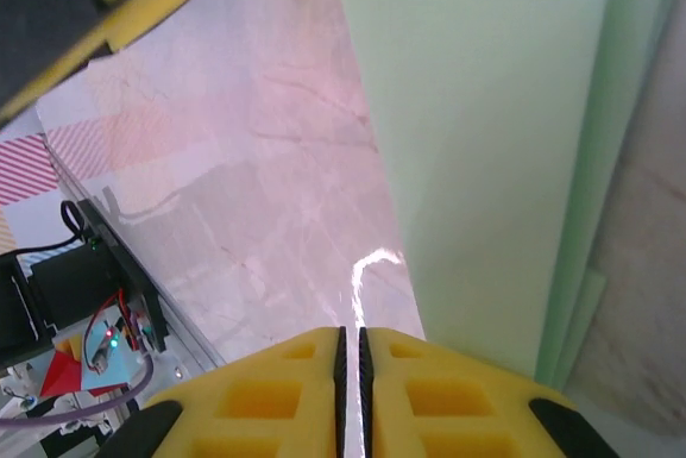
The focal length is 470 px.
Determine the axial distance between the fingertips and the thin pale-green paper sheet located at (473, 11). 6 millimetres.
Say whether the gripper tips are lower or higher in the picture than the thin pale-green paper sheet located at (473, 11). Lower.
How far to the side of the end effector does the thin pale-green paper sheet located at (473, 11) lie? Right by 18 millimetres.
